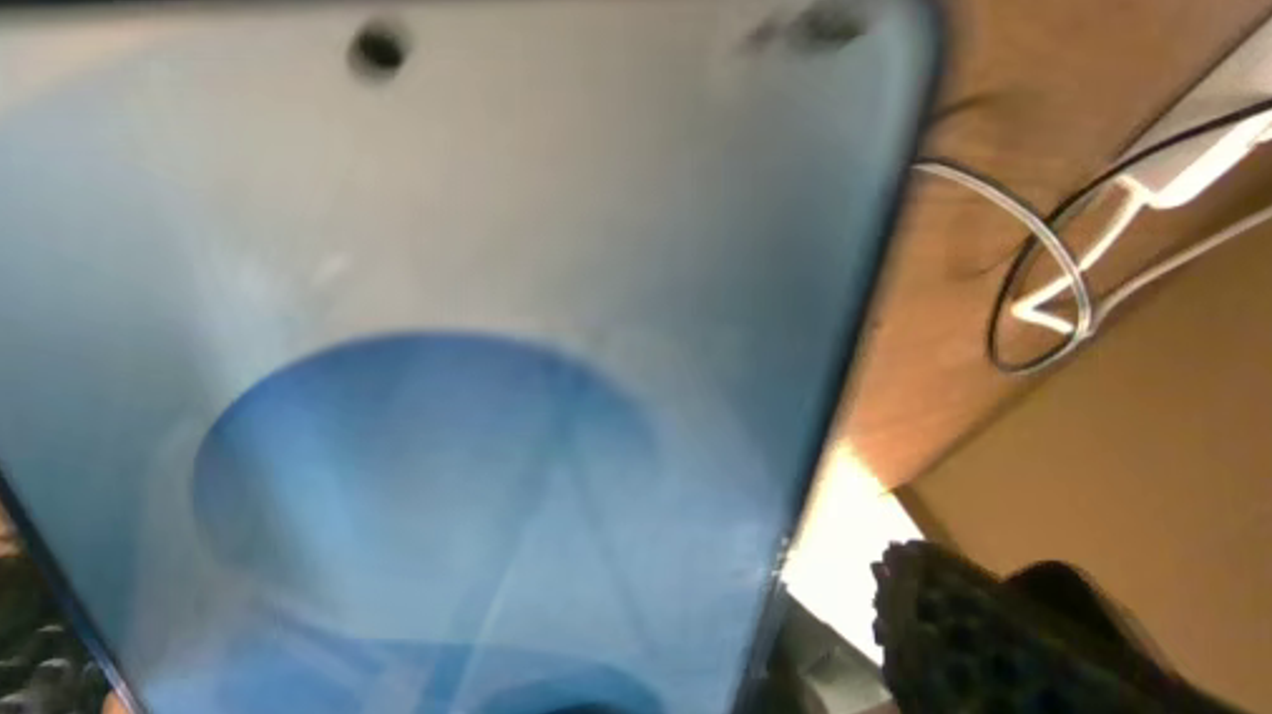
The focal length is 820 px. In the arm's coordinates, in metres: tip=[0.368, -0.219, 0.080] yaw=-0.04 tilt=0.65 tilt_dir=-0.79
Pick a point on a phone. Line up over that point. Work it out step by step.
Phone: pixel (360, 245)
Where the gripper would land: (266, 125)
Error right in the picture ≈ -0.007 m, after correcting for the viewing angle (in raw pixels, the point is right of the landing spot)
Error up in the picture ≈ 0.053 m, after correcting for the viewing angle (in raw pixels, the point is below the landing spot)
Picture right, in the arm's axes = (cos(yaw), sin(yaw)) = (cos(-0.04), sin(-0.04)) = (0.999, -0.040)
Picture up, in the arm's axes = (-sin(yaw), cos(yaw)) = (0.040, 0.999)
Move = error right × picture right + error up × picture up = -0.007 × (0.999, -0.040) + 0.053 × (0.040, 0.999) = (-0.005, 0.053) m
New position = tip + move = (0.368, -0.219) + (-0.005, 0.053) = (0.363, -0.166) m
Distance to move = √((-0.005)² + 0.053²) = 0.053 m
Lined up to begin with (within 0.02 m)? 0.053 ≥ 0.02, so no
